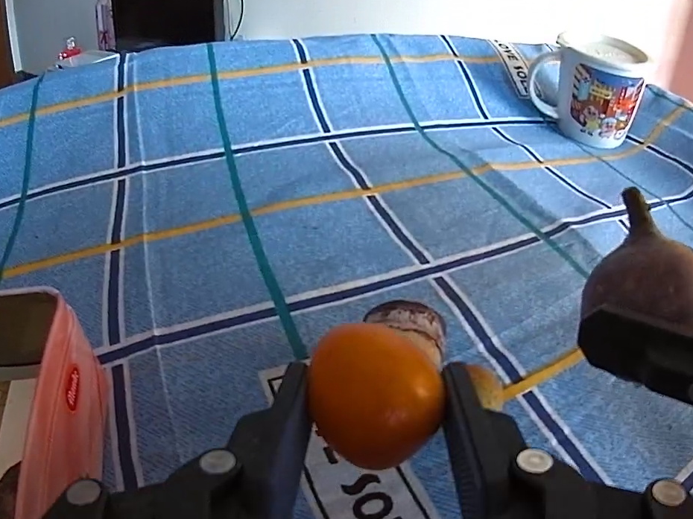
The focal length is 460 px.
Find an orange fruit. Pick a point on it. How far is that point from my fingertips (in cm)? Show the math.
Where the fingertips would meet: pixel (375, 379), depth ≈ 13.1 cm
Orange fruit: pixel (374, 391), depth ≈ 10.1 cm
Ahead = object depth - fingertip depth = 10.1 - 13.1 = -3.0 cm
Right of the fingertips ≈ 0.0 cm
Down from the fingertips ≈ -0.5 cm
Straight-line distance = √(ahead² + right² + down²) = √((-3.0)² + 0.0² + (-0.5)²) = 3.0 cm
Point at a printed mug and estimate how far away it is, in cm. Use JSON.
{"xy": [602, 72], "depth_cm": 34.5}
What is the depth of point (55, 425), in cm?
10.5
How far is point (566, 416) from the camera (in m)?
0.168
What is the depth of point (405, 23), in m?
1.195
